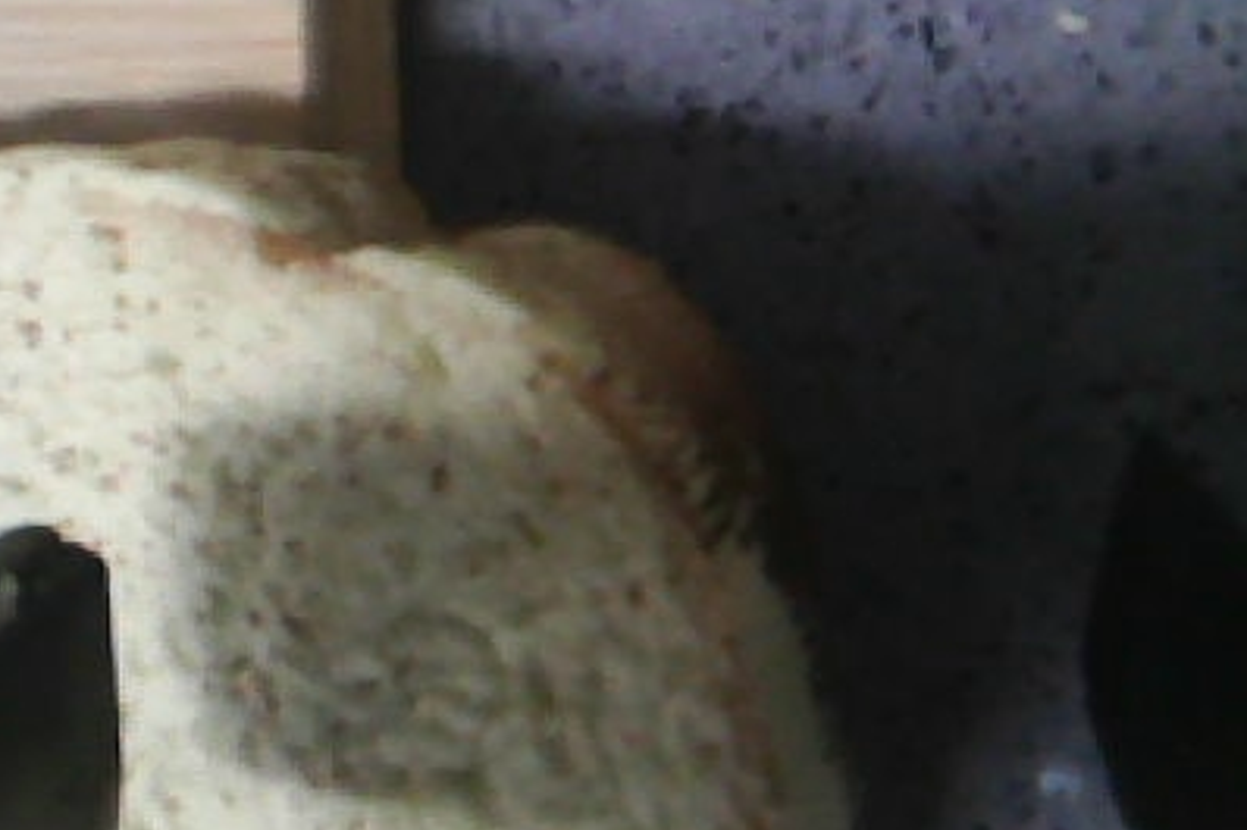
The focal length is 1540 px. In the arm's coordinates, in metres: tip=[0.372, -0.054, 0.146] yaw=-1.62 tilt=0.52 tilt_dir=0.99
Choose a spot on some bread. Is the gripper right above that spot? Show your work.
Bread: at (468, 712)
Spot straight below the gripper: (602, 626)
Error right in the picture ~ -0.013 m
Error up in the picture ~ -0.010 m
Picture right, in the arm's axes = (cos(yaw), sin(yaw)) = (cos(-1.62), sin(-1.62)) = (-0.049, -0.999)
Picture up, in the arm's axes = (-sin(yaw), cos(yaw)) = (0.999, -0.049)
Move = error right * picture right + error up * picture up = -0.013 * (-0.049, -0.999) + (-0.010) * (0.999, -0.049) = (-0.009, 0.013) m
New position = tip + move = (0.372, -0.054) + (-0.009, 0.013) = (0.363, -0.041) m
Length of the move = sqrt((-0.009)**2 + 0.013**2) = 0.016 m
Lined up (within 0.02 m)? 0.016 < 0.02, so yes
